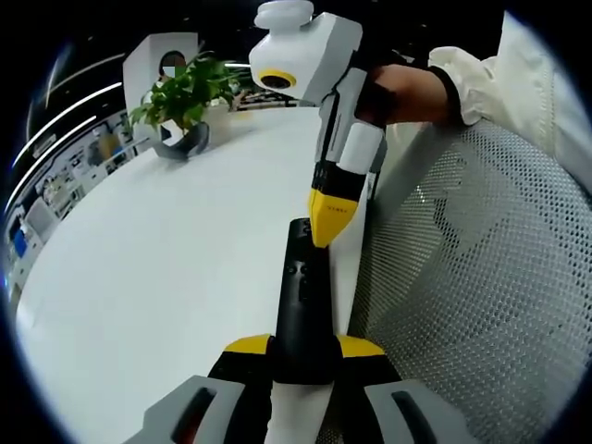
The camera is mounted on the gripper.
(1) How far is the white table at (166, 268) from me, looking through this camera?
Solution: 17.5 centimeters
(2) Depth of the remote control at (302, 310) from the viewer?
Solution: 11.8 centimeters
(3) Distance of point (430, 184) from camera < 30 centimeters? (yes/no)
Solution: yes
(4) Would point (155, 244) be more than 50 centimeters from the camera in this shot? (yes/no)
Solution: no
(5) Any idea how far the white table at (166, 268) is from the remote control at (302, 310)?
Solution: 16.2 centimeters
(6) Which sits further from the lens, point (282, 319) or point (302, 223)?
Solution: point (302, 223)
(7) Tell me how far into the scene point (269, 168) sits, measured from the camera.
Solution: 33.7 centimeters
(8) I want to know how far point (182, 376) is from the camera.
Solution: 9.9 centimeters
